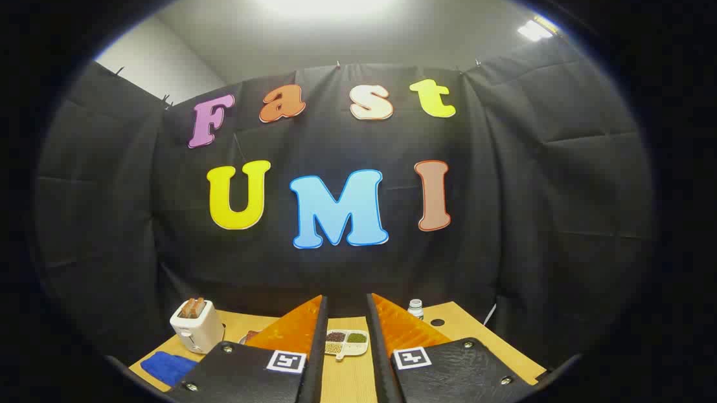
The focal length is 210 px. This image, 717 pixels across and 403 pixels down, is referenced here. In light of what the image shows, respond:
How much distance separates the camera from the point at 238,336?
449mm

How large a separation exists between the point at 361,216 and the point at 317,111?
0.452 meters

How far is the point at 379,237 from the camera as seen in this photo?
68.0 centimetres

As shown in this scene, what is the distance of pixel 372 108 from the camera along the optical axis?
0.693m

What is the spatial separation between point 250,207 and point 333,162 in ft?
1.086

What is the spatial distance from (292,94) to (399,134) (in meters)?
0.438

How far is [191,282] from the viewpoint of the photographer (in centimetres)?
58.6

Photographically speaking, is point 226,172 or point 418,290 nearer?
point 226,172

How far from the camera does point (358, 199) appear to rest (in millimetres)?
676

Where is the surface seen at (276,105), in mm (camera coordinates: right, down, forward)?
(-298, -418, 658)

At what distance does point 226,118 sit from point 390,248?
0.839 meters

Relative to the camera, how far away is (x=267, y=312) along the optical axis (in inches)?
24.94

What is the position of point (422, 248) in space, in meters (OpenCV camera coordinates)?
(0.231, 0.188, 0.704)

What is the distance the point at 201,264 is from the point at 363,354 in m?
0.694

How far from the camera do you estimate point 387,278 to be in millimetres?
690

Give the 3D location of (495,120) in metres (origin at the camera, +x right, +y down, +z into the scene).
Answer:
(0.590, -0.399, 0.677)

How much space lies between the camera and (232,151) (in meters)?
0.634

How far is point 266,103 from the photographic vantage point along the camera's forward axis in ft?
2.139

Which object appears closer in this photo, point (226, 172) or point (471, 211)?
point (226, 172)

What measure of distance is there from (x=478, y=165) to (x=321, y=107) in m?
0.644

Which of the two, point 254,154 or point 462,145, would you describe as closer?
point 254,154
